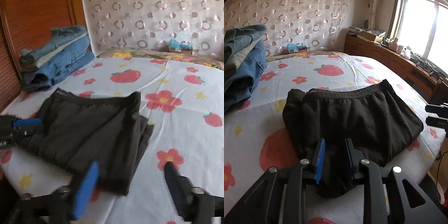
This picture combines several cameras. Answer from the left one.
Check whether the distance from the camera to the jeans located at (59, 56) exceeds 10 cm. yes
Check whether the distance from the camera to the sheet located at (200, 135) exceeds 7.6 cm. yes
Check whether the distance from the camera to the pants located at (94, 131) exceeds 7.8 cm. yes
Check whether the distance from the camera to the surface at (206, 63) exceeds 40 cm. yes
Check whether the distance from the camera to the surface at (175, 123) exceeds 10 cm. yes
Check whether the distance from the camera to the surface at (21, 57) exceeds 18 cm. yes
